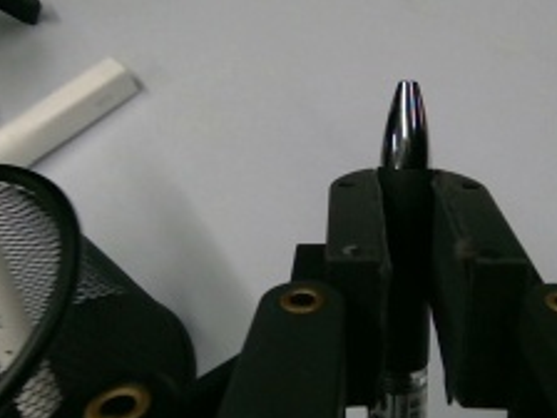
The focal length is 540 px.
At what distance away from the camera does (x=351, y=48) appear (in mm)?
312

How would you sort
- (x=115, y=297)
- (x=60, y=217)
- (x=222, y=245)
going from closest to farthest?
(x=60, y=217)
(x=115, y=297)
(x=222, y=245)

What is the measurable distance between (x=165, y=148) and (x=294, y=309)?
24.4cm

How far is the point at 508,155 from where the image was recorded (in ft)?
0.816

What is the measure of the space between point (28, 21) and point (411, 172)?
1.218 feet

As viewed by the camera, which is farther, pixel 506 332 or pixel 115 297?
pixel 115 297

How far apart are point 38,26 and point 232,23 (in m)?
0.143

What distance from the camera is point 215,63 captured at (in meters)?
0.329

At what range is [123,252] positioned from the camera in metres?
0.271

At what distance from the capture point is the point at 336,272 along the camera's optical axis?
7.4 cm

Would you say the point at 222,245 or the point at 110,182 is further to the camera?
the point at 110,182

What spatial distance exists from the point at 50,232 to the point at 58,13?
271 mm

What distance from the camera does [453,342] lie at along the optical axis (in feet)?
0.251

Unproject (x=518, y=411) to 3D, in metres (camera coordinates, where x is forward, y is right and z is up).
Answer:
(0.070, 0.032, -0.027)

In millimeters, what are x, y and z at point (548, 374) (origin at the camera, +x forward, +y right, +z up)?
(58, 30, -19)

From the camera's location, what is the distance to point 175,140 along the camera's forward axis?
30.2 centimetres

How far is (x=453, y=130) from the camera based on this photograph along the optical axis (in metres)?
0.264

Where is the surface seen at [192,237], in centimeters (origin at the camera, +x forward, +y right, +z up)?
(26.6, -4.0, -1.3)

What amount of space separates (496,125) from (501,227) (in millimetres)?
203

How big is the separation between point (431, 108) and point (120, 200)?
167mm

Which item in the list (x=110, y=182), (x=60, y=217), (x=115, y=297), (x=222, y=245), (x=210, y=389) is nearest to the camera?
(x=210, y=389)

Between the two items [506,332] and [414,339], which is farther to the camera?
[414,339]

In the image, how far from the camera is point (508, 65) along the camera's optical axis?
279 mm
